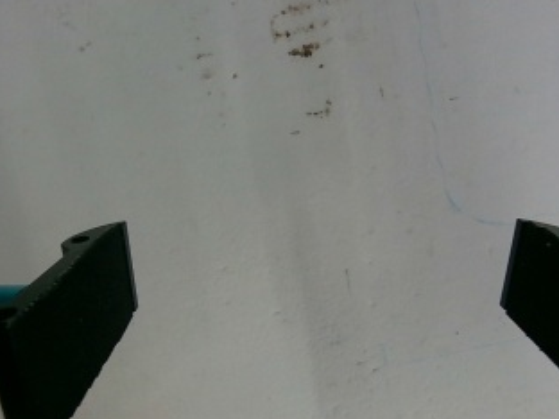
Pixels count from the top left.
The spot at pixel column 484, row 169: more than 29 cm from the lens or not?
A: Yes B: No
Answer: B
The spot at pixel column 414, row 394: more than 58 cm from the lens or not?
A: No B: Yes
Answer: A
The spot at pixel column 194, row 122: more than 10 cm from the lens or not?
A: No B: Yes
Answer: B
The spot at pixel column 407, row 18: more than 30 cm from the lens or not?
A: Yes B: No
Answer: B
The spot at pixel column 341, row 305: more than 10 cm from the lens or not?
A: Yes B: No
Answer: A
The spot at pixel column 194, row 240: more than 30 cm from the lens or not?
A: Yes B: No
Answer: B
